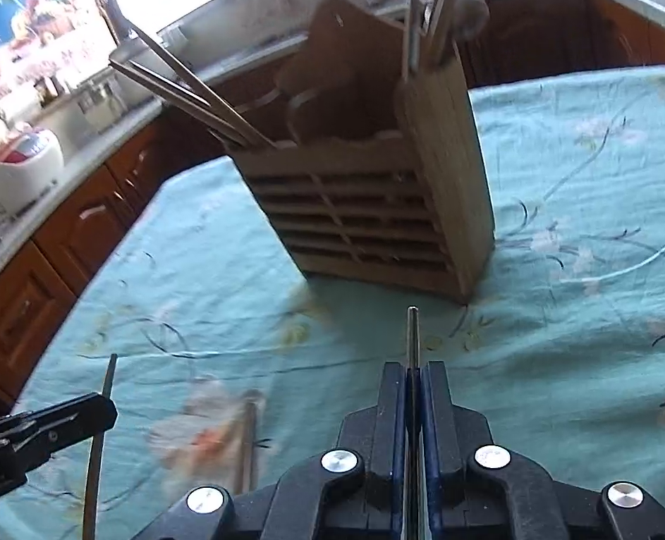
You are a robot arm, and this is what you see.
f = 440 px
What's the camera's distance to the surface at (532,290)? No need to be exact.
0.24 m
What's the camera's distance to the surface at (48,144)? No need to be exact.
1.11 m
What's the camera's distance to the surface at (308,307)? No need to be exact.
0.31 m
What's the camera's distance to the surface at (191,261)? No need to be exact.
0.44 m
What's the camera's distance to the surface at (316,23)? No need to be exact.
0.24 m
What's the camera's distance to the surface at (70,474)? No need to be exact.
0.28 m
